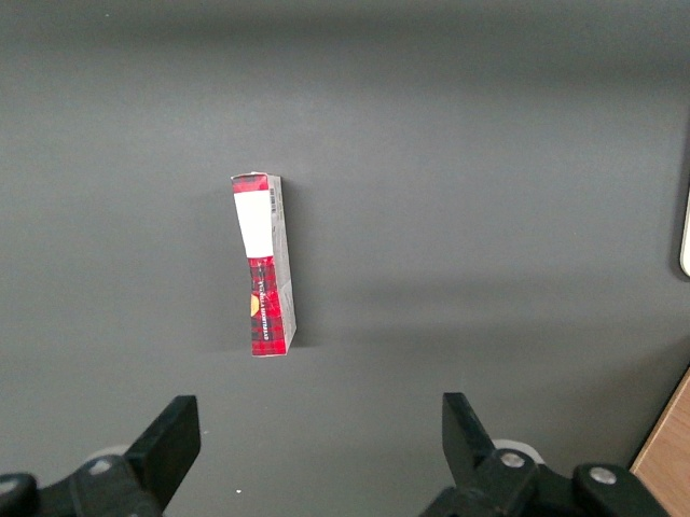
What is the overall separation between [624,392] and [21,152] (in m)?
0.840

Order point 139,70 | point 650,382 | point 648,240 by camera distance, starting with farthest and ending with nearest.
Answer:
point 650,382 > point 648,240 > point 139,70

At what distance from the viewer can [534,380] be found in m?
0.567

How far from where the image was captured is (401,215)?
521 mm

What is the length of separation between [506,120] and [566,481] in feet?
1.561

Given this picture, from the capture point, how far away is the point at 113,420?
579 mm

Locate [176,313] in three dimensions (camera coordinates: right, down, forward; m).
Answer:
(-0.225, 0.065, 0.546)

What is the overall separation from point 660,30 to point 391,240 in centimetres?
38.8

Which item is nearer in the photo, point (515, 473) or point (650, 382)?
point (515, 473)

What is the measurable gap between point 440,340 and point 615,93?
0.367 meters

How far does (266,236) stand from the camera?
0.441 m

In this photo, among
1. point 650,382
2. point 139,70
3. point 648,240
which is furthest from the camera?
point 650,382

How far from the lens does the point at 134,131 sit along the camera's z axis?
49.9cm

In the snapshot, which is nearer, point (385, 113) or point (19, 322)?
point (385, 113)

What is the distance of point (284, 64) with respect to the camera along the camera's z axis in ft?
1.589

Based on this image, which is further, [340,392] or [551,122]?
[340,392]

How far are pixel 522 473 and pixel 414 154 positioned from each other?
452mm

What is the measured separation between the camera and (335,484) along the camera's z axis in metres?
0.602

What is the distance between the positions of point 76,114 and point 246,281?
0.283 meters

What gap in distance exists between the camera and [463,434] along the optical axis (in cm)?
11.2

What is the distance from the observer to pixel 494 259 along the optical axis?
0.531 meters

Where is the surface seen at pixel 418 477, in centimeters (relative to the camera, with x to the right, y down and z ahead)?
(10.3, 31.0, 60.3)

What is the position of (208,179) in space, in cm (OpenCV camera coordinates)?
(-17.0, -10.4, 51.0)
